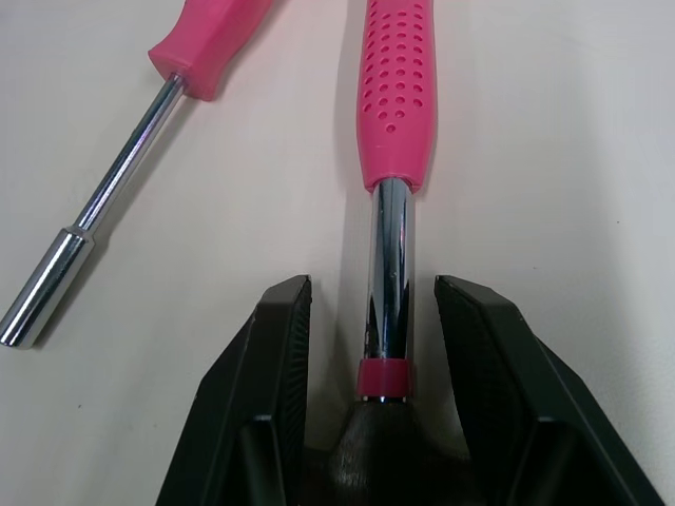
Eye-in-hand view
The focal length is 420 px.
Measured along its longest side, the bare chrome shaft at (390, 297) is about 41 mm.
